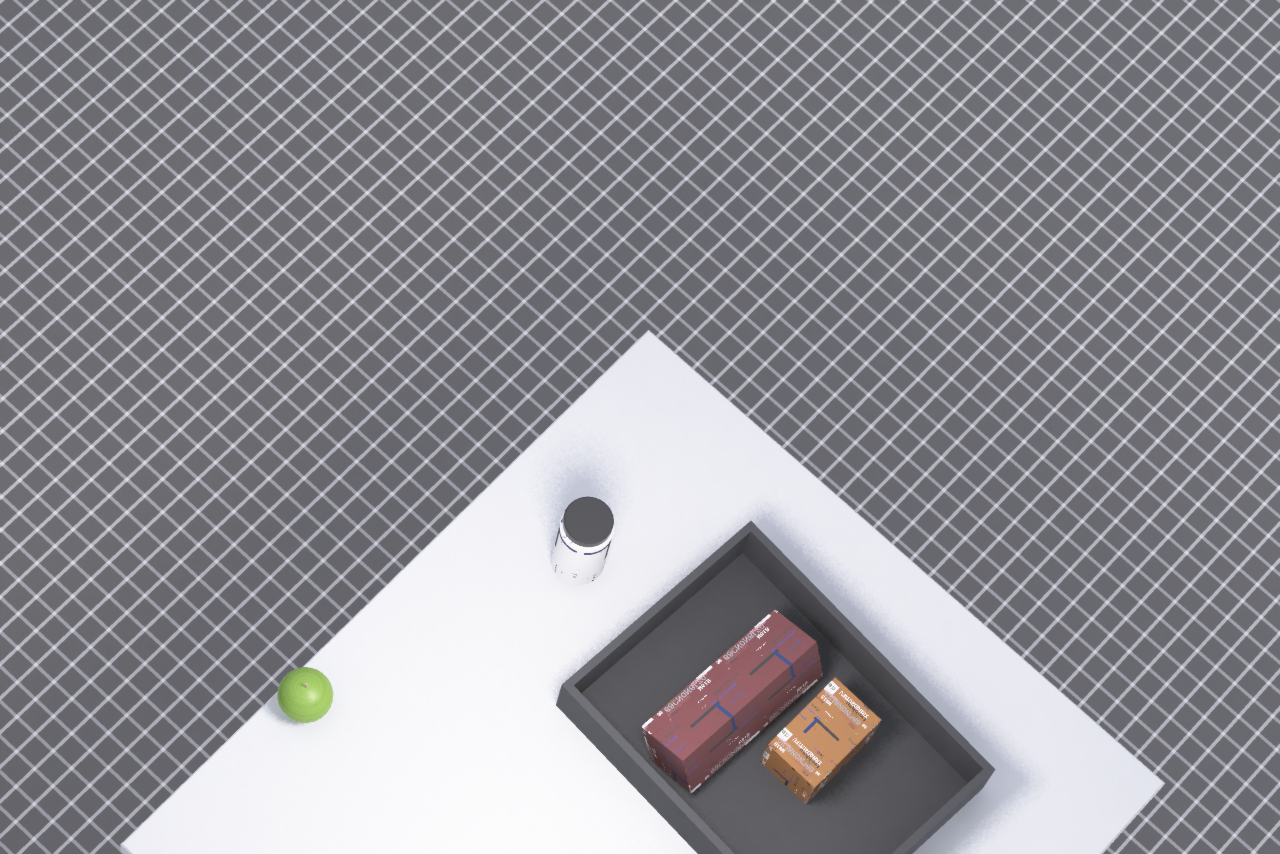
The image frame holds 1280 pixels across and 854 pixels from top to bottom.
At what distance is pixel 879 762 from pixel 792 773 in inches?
4.88

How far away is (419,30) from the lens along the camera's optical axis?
216.71 inches

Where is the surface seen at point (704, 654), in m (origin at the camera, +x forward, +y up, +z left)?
(4.392, -0.263, -0.074)

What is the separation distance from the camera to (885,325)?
5408 mm

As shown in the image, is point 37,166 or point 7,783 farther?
point 37,166

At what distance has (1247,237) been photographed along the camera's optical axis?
5524mm

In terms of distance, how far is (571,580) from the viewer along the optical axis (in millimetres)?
4393

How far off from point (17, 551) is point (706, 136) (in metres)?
1.160

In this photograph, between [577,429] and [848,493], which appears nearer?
[577,429]

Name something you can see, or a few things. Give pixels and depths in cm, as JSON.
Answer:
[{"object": "jar", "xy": [583, 541], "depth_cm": 428.4}]

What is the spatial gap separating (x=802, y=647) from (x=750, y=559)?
16.5 cm

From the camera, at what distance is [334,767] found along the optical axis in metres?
4.296

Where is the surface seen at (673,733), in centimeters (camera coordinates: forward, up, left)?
(427.0, -34.4, -3.8)

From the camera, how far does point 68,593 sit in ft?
16.817

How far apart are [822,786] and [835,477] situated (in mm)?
1037

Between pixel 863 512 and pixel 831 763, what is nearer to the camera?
pixel 831 763

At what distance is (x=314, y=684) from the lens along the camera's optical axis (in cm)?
427.1

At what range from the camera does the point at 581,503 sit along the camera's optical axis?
4.300 meters
